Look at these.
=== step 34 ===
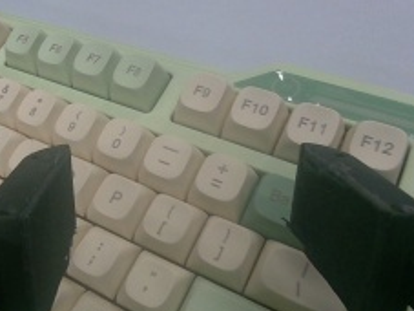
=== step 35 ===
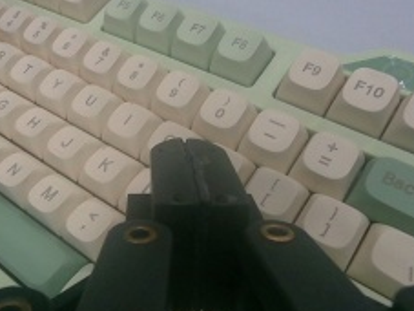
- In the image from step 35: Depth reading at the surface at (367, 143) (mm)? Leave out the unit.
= 132
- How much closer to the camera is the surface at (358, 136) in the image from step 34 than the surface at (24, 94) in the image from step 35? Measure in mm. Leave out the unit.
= 36
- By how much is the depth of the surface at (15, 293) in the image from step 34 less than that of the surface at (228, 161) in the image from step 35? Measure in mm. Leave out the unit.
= 32
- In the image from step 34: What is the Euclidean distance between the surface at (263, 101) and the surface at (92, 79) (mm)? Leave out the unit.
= 65
